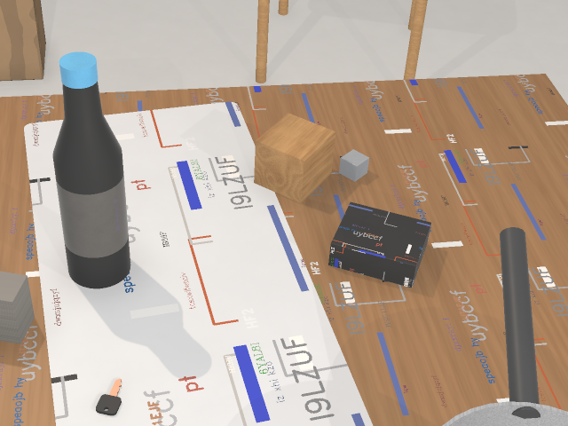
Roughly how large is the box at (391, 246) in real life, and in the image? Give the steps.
Physical span ≈ 8.7 cm
Opposite edges: (336, 232), (422, 255)
Span in pixels = √((422 − 336)² + (255 − 232)²) = 89 px
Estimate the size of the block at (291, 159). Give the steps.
Physical span ≈ 8.6 cm
Opposite edges: (278, 193), (307, 121)
Span in pixels = √((307 − 278)² + (193 − 121)²) = 78 px
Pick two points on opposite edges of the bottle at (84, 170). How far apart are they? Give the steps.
Physical span ≈ 5.9 cm
Opposite edges: (55, 174), (122, 165)
Span in pixels = √((122 − 55)² + (174 − 165)²) = 68 px
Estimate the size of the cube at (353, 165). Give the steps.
Physical span ≈ 3.5 cm
Opposite edges: (340, 158), (367, 172)
Span in pixels = √((367 − 340)² + (172 − 158)²) = 30 px
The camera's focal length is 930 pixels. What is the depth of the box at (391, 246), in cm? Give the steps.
Depth = focal length × physical span / span in pixels = 930 × 8.7 / 89 = 90.9 cm
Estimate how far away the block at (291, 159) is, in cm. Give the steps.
Depth = focal length × physical span / span in pixels = 930 × 8.6 / 78 = 102.5 cm
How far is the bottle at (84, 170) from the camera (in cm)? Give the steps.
Depth = focal length × physical span / span in pixels = 930 × 5.9 / 68 = 80.7 cm
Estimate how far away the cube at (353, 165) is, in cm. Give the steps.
Depth = focal length × physical span / span in pixels = 930 × 3.5 / 30 = 108.5 cm
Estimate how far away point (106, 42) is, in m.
2.54
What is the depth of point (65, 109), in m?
0.78
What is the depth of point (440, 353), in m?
0.84
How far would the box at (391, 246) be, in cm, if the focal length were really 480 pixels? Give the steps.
Depth = focal length × physical span / span in pixels = 480 × 8.7 / 89 = 46.9 cm
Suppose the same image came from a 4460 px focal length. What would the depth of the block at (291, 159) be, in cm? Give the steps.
Depth = focal length × physical span / span in pixels = 4460 × 8.6 / 78 = 491.7 cm
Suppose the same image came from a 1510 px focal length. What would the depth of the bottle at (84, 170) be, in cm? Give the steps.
Depth = focal length × physical span / span in pixels = 1510 × 5.9 / 68 = 131.0 cm
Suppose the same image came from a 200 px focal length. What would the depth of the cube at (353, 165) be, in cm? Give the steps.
Depth = focal length × physical span / span in pixels = 200 × 3.5 / 30 = 23.3 cm
